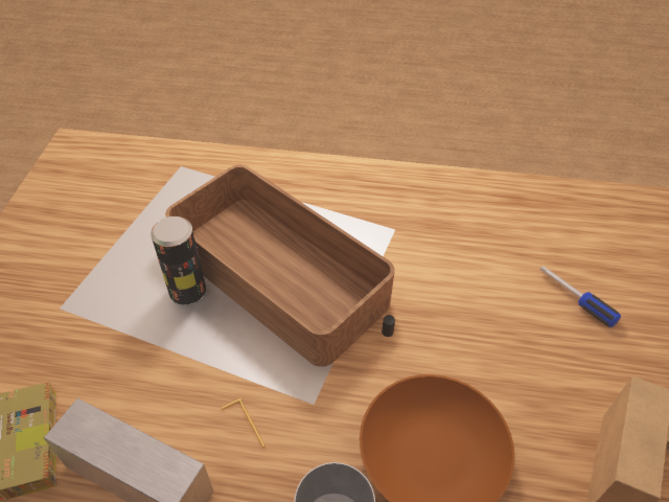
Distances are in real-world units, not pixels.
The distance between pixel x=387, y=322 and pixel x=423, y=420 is 13.8 centimeters.
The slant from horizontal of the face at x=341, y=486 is 83°.
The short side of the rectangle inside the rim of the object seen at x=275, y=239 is 14.5 centimeters.
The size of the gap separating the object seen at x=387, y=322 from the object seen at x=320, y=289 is 1.5 centimeters.
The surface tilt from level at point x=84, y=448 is 0°.
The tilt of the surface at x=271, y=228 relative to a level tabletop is 0°.
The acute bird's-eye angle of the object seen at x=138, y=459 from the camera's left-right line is 26°.
